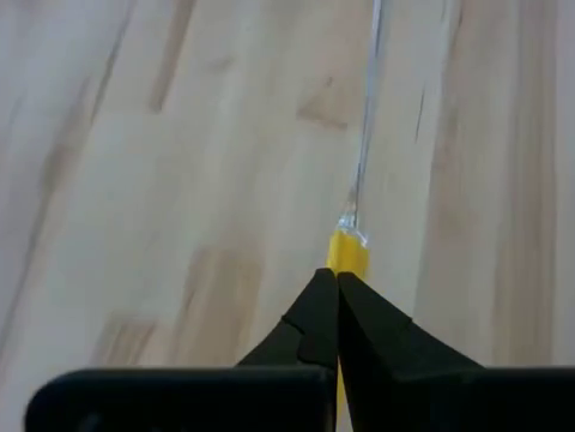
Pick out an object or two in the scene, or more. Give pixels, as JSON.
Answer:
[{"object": "thin clear handle", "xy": [364, 132]}]

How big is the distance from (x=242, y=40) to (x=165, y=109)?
0.233 ft

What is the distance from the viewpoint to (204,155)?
247 millimetres

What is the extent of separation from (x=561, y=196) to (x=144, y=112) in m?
0.269

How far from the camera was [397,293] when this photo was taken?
22.3cm

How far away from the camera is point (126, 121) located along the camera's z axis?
0.254 metres

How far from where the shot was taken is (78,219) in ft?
0.790

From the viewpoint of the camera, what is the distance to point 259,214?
0.778 feet

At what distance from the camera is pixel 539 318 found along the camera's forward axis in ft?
0.713

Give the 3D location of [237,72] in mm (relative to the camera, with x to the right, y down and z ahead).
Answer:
(-33, -95, 260)

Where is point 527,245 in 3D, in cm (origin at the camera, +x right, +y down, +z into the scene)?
(14.4, 1.8, 22.7)

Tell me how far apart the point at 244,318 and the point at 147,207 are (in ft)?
0.297

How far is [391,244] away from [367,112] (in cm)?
8.7

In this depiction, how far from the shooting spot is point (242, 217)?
23.7 centimetres

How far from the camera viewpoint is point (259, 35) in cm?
26.6
